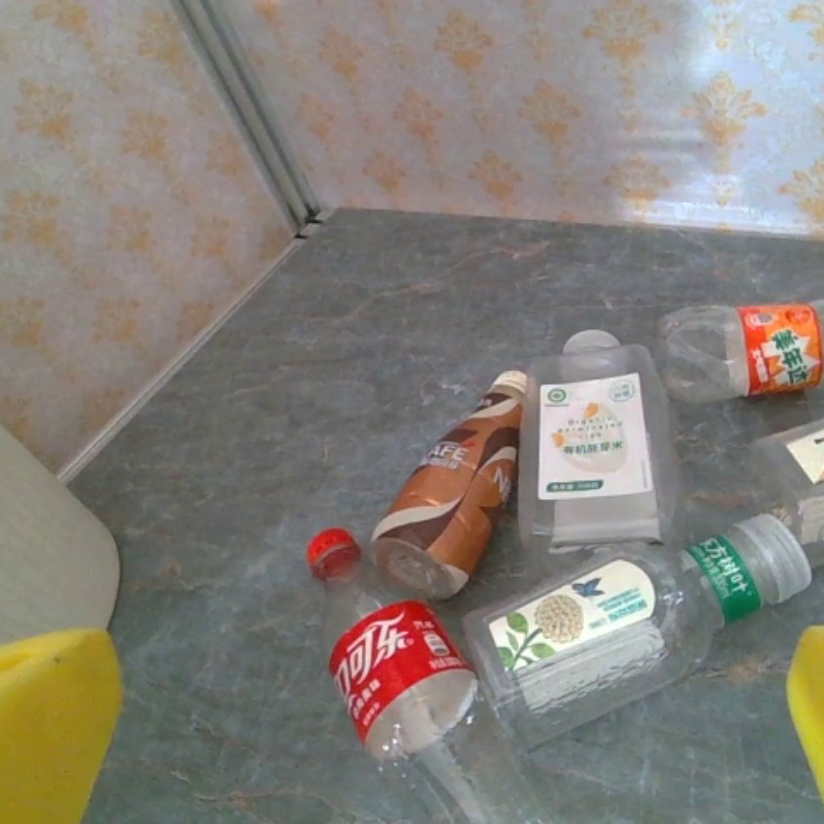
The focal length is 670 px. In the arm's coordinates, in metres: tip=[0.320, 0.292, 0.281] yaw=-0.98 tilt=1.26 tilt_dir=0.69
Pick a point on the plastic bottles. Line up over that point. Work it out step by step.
Plastic bottles: at (582, 447)
Going straight down, the gripper lands: below the image
Offset right in the image: about 0.012 m
Offset up in the image: about 0.211 m
Image right, in the arm's axes = (cos(yaw), sin(yaw)) = (cos(-0.98), sin(-0.98)) = (0.557, -0.830)
Image up, in the arm's axes = (-sin(yaw), cos(yaw)) = (0.830, 0.557)
Move = offset right * image right + offset up * image up = 0.012 * (0.557, -0.830) + 0.211 * (0.830, 0.557) = (0.182, 0.108) m
Target = tip + move = (0.320, 0.292) + (0.182, 0.108) = (0.502, 0.400) m
Distance to move = sqrt(0.182^2 + 0.108^2) = 0.212 m
Lined up before the move (within 0.02 m)? 0.212 >= 0.02, so no
